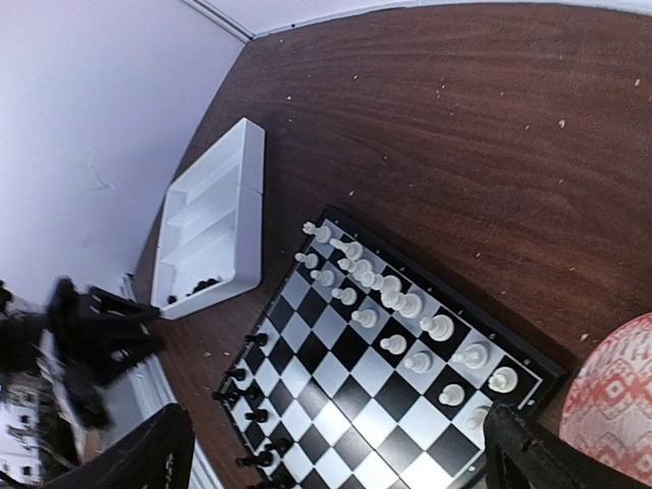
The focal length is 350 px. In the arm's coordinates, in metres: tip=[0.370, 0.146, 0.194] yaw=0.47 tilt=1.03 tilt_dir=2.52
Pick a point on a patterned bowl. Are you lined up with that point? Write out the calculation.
Patterned bowl: pixel (607, 408)
Going straight down, the gripper lands at: (481, 399)
Error right in the picture ~ 0.087 m
Error up in the picture ~ -0.021 m
Picture right, in the arm's axes = (cos(yaw), sin(yaw)) = (cos(0.47), sin(0.47)) = (0.892, 0.453)
Picture up, in the arm's axes = (-sin(yaw), cos(yaw)) = (-0.453, 0.892)
Move = error right * picture right + error up * picture up = 0.087 * (0.892, 0.453) + (-0.021) * (-0.453, 0.892) = (0.087, 0.021) m
Target = tip + move = (0.370, 0.146) + (0.087, 0.021) = (0.457, 0.167) m
Distance to move = sqrt(0.087**2 + 0.021**2) = 0.089 m
Lined up (within 0.02 m)? 0.089 >= 0.02, so no
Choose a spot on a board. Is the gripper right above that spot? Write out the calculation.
Board: pixel (365, 422)
Going straight down, the gripper lands at: (481, 399)
Error right in the picture ~ -0.101 m
Error up in the picture ~ -0.013 m
Picture right, in the arm's axes = (cos(yaw), sin(yaw)) = (cos(0.47), sin(0.47)) = (0.892, 0.453)
Picture up, in the arm's axes = (-sin(yaw), cos(yaw)) = (-0.453, 0.892)
Move = error right * picture right + error up * picture up = -0.101 * (0.892, 0.453) + (-0.013) * (-0.453, 0.892) = (-0.084, -0.057) m
Target = tip + move = (0.370, 0.146) + (-0.084, -0.057) = (0.286, 0.089) m
Distance to move = sqrt((-0.084)**2 + (-0.057)**2) = 0.102 m
Lined up (within 0.02 m)? 0.102 >= 0.02, so no
